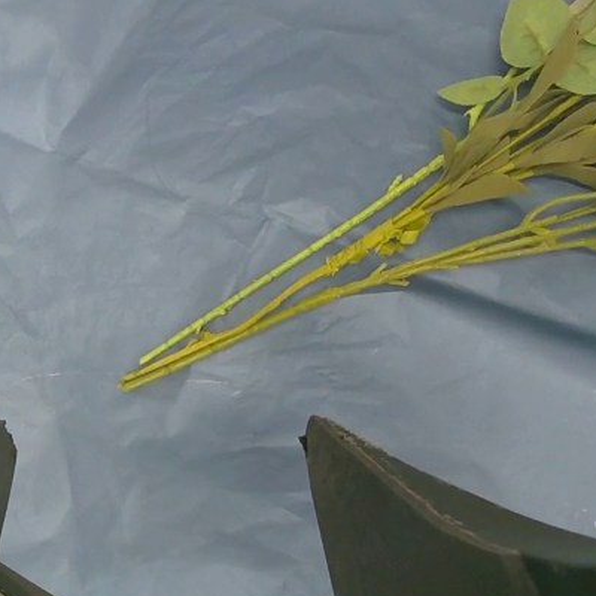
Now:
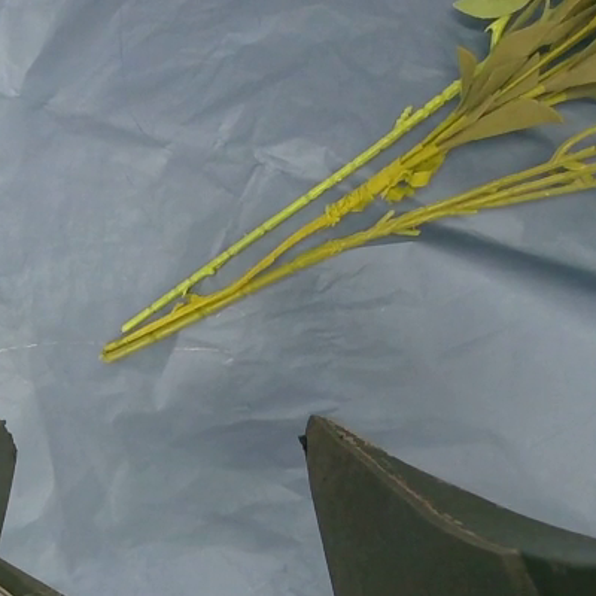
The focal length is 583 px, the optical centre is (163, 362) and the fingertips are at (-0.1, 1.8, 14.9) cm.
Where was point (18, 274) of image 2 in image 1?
[46, 309]
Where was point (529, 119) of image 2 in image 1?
[501, 191]
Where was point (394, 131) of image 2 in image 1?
[386, 196]
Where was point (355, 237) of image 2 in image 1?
[352, 286]
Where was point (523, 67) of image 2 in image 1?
[496, 147]
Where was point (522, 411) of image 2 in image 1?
[499, 444]
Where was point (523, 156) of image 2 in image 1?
[498, 221]
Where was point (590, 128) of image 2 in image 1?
[553, 200]
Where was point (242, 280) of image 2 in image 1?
[250, 321]
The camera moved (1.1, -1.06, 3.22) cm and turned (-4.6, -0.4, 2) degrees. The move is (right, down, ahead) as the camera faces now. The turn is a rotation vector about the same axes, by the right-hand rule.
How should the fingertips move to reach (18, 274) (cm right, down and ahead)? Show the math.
Match in image 1: (46, 309)
Lens distortion: small
Without the rotation = (46, 309) rotated by (4.6, 0.4, -2) degrees = (46, 266)
Shift in x = 46 − 18 = 28 px
Pixels from centre = 46 − 163 = -117 px
Depth = (focal length × move right − pixels from centre × move ahead) ÷ shift = (583 × 1.1 − (-117) × 3.22) ÷ 28 = (641.3 − (-376.74)) ÷ 28 = 1018.04 ÷ 28 = 36.4 cm
Right of the camera = (x − centre x) × depth ÷ focal length = (18 − 163) × 36.4 ÷ 583 = -9.1 cm
Down from the camera = (y − centre y) × depth ÷ focal length = (274 − 362) × 36.4 ÷ 583 = -5.5 cm
Offset = (right, down, depth) − fingertips = (-9.1, -5.5, 36.4) − (-0.1, 1.8, 14.9) = (-9.0, -7.3, 21.5) cm
Between the fingers? no
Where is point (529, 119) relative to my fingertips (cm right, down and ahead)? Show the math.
Match in image 1: (501, 191)
Lens distortion: small
Without the rotation = (501, 191) rotated by (4.6, 0.4, -2) degrees = (509, 126)
Shift in x = 509 − 529 = -20 px
Pixels from centre = 509 − 163 = 346 px
Depth = (focal length × move right − pixels from centre × move ahead) ÷ shift = (583 × 1.1 − 346 × 3.22) ÷ (-20) = (641.3 − 1114.12) ÷ (-20) = -472.82 ÷ (-20) = 23.6 cm
Right of the camera ≈ 15.0 cm
Down from the camera ≈ -10.0 cm
Offset = (right, down, depth) − fingertips = (15.0, -10.0, 23.6) − (-0.1, 1.8, 14.9) = (15.1, -11.8, 8.7) cm
Between the fingers? no
